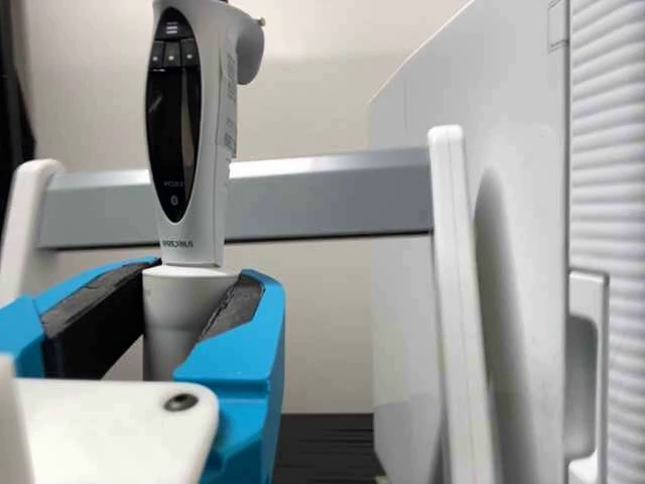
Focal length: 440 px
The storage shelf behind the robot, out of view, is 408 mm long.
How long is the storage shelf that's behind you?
408 mm

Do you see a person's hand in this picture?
No, there isn't one.

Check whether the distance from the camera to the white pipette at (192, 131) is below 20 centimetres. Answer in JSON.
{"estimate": true}

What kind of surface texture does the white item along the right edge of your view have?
It has a ribbed texture with horizontal ridges.

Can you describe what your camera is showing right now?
A blue gripper with dark pads is around a white electronic pipette, with a grey bar and white equipment behind it.

